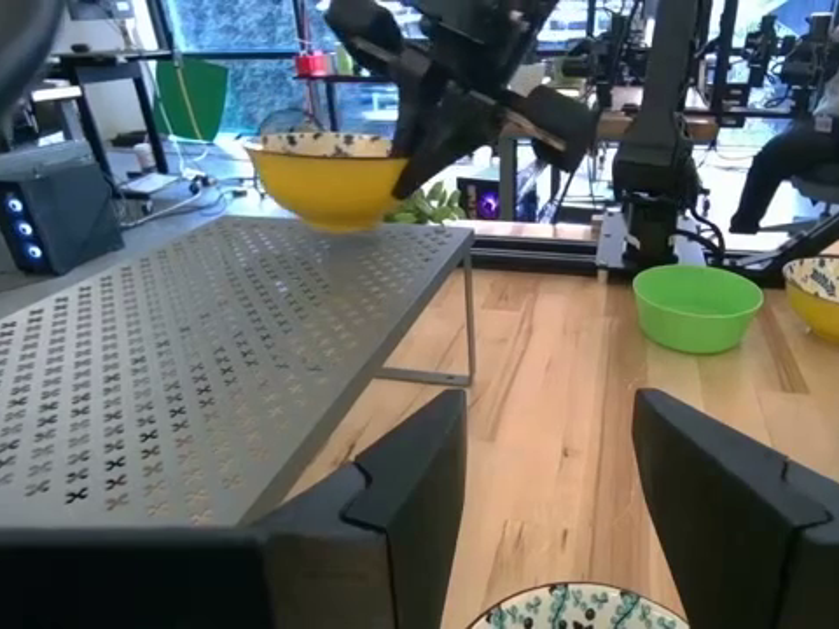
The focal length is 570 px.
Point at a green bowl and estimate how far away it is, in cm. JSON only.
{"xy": [705, 329], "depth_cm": 49.8}
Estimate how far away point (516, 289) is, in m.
0.66
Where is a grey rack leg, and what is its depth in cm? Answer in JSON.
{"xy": [411, 373], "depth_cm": 49.7}
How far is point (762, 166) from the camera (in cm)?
238.2
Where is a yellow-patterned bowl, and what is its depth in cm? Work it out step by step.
Pixel: (329, 173)
Edge pixels: (258, 176), (392, 186)
Span in pixels = √((392 − 258)² + (186 − 176)²) = 134 px
True span ≈ 8.2 cm
Distance = focal length × true span ÷ span in pixels = 570 × 8.2 ÷ 134 = 34.9 cm
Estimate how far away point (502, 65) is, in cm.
35.0
